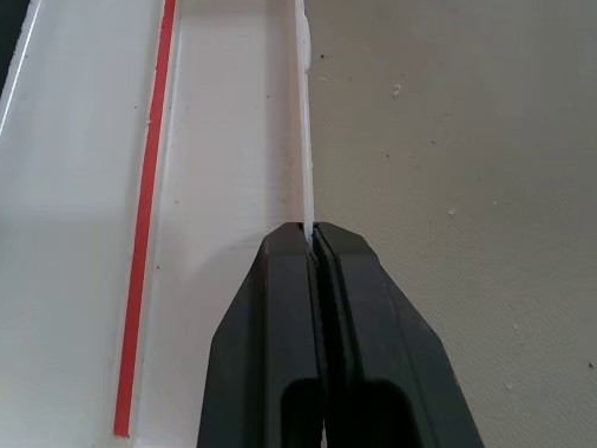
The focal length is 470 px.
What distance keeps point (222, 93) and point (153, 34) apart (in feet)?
0.09

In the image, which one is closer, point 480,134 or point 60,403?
point 60,403

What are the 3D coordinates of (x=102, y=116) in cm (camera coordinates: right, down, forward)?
(-5.3, -2.9, 12.0)

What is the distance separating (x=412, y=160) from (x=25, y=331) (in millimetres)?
100

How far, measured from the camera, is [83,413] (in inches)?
3.61

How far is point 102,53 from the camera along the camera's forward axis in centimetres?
12.7

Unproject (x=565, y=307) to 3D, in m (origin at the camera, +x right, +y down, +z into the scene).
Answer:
(0.061, 0.019, 0.109)

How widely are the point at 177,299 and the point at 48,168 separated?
0.05 metres

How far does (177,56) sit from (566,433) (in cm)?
13.3

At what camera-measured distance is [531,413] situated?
9.9 centimetres

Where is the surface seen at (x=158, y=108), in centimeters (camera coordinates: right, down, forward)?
(-3.8, -3.2, 12.5)

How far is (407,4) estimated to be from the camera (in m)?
0.14

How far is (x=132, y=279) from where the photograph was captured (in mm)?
105

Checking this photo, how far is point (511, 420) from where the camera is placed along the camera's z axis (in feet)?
0.32

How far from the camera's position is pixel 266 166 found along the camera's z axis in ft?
0.41

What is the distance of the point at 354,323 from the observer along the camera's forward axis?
0.07 metres

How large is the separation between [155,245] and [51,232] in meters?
0.03

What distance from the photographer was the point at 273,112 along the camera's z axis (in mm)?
130
